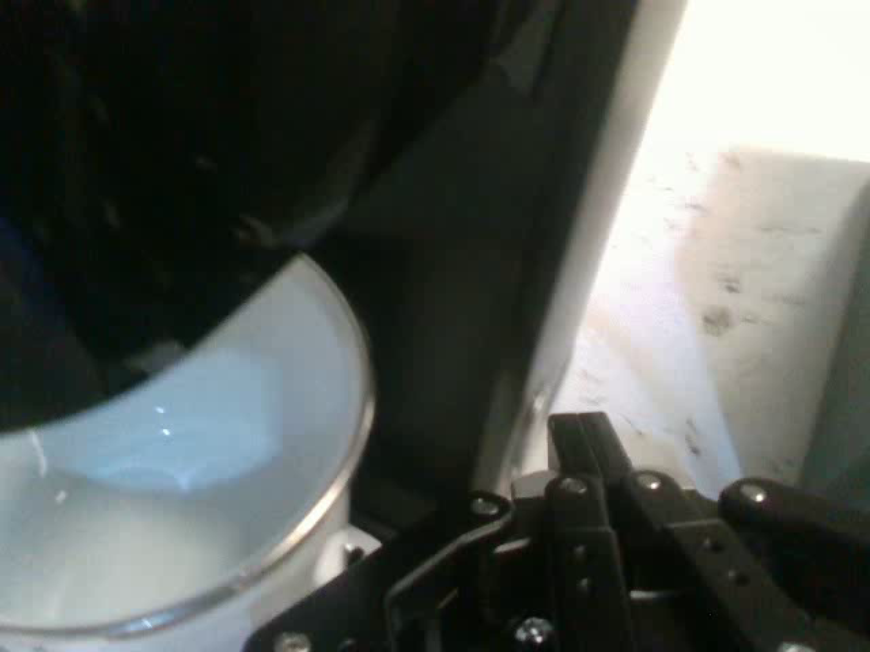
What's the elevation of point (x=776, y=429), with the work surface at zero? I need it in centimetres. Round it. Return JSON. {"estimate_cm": 0}
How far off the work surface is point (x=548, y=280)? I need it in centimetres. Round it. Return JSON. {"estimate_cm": 12}
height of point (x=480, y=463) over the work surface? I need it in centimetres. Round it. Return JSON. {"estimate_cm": 6}
